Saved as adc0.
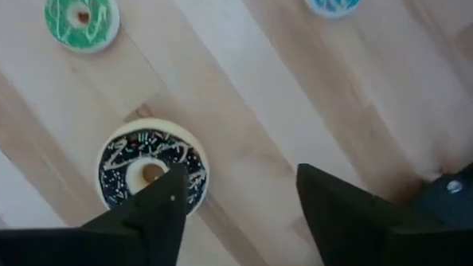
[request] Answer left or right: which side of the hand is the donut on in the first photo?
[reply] Left.
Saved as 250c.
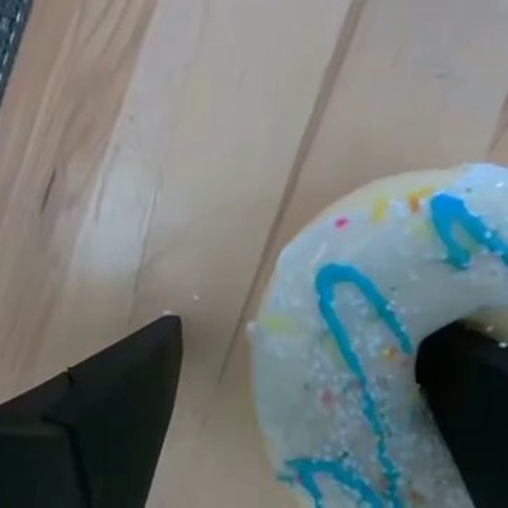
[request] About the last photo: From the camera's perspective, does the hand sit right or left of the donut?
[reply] Left.
